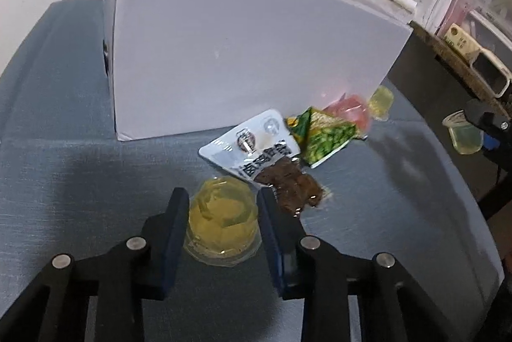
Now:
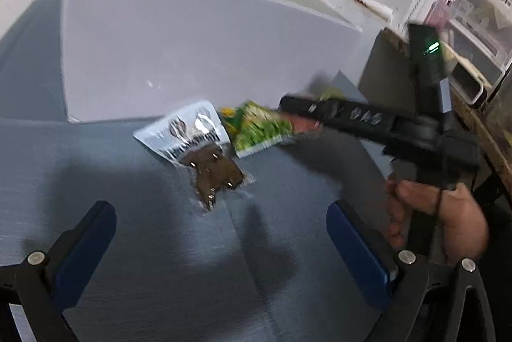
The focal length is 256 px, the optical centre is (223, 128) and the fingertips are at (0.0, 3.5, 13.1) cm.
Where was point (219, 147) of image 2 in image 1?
[293, 161]
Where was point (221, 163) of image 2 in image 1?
[300, 179]
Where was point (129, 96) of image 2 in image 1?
[185, 106]
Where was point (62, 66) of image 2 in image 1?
[112, 72]
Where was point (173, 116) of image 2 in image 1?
[240, 128]
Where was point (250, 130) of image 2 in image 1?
[321, 138]
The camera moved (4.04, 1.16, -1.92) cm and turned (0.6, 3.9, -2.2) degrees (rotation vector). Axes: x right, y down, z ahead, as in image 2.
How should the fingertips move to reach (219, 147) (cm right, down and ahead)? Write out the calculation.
Match in image 1: (293, 161)
Lens distortion: small
With the camera's turn undone = (293, 161) rotated by (-0.6, -3.9, 2.2) degrees = (273, 165)
Disparity in x = 273 - 219 = 54 px
Pixels from centre = 273 - 223 = 50 px
Depth = (focal length * move right - pixels from centre * move ahead) / disparity = (256 * 4.04 - 50 * (-1.92)) / 54 = (1034.24 - (-96)) / 54 = 1130.24 / 54 = 20.9 cm
Right of the camera = (x - centre x) * depth / focal length = (219 - 223) * 20.9 / 256 = -0.3 cm
Down from the camera = (y - centre y) * depth / focal length = (147 - 128) * 20.9 / 256 = 1.6 cm
Offset = (right, down, depth) - fingertips = (-0.3, 1.6, 20.9) - (0.0, 3.5, 13.1) = (-0.3, -1.9, 7.8) cm
If I closed now, would that point be between the fingertips? no
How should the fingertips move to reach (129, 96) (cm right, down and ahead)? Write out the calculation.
Match in image 1: (185, 106)
Lens distortion: too large to triangulate
Estimated depth: about 18.7 cm
Right of the camera: about -7.3 cm
Down from the camera: about -2.5 cm
Offset = (right, down, depth) - fingertips = (-7.3, -2.5, 18.7) - (0.0, 3.5, 13.1) = (-7.3, -6.0, 5.6) cm
If I closed now, would that point be between the fingertips? no
